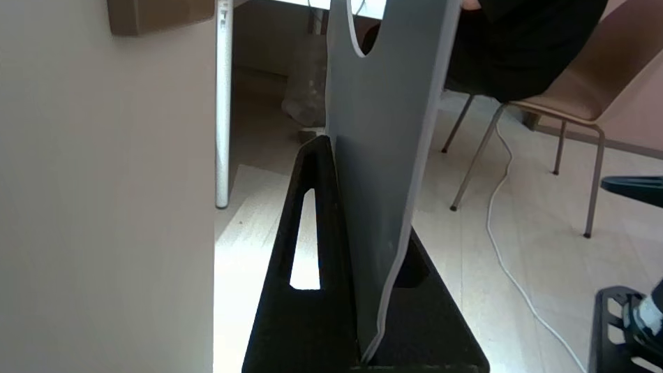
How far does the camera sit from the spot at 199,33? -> about 1.1 feet
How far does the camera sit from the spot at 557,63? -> about 4.2 feet
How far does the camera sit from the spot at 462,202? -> about 5.5 feet
